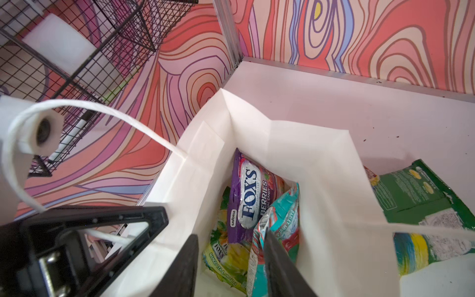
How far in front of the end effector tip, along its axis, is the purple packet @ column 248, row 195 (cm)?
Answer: 13.5 centimeters
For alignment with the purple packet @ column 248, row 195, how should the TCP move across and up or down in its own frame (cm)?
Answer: 3.4 centimeters to the right, 8.7 centimeters down
